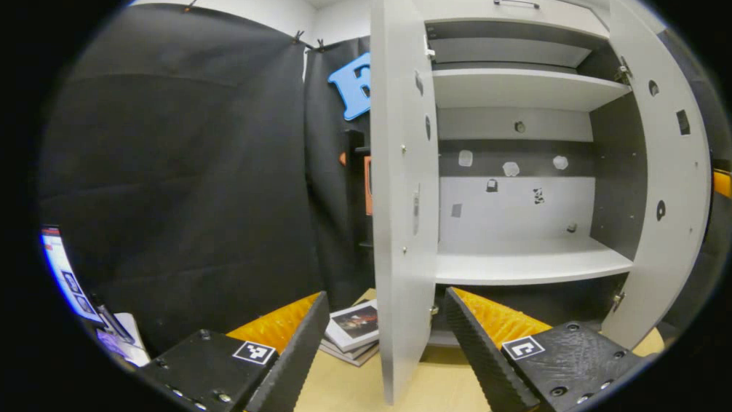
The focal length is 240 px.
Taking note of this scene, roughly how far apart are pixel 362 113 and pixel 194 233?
848 mm

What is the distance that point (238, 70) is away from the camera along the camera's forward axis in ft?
2.130

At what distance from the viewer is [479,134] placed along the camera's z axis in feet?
1.836

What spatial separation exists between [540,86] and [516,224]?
1.417 ft

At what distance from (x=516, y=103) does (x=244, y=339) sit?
69.8cm

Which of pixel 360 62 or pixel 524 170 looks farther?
pixel 360 62

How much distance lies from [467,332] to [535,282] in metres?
0.356

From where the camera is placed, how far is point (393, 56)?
158 mm

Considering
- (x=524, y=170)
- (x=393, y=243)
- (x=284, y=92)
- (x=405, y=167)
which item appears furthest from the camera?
(x=284, y=92)

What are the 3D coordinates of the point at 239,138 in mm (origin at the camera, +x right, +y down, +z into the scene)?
(-469, -267, 725)

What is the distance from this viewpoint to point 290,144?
2.946 feet

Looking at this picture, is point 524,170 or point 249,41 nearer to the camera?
point 524,170

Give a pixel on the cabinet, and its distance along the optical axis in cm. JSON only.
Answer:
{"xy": [526, 265], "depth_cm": 38.9}

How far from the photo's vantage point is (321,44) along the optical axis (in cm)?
91.4

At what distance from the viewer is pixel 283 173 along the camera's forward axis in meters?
0.886

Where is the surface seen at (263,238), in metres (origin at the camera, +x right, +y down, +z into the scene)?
(-0.399, 0.145, 0.832)

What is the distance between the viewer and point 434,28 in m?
0.354

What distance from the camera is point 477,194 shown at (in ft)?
1.958
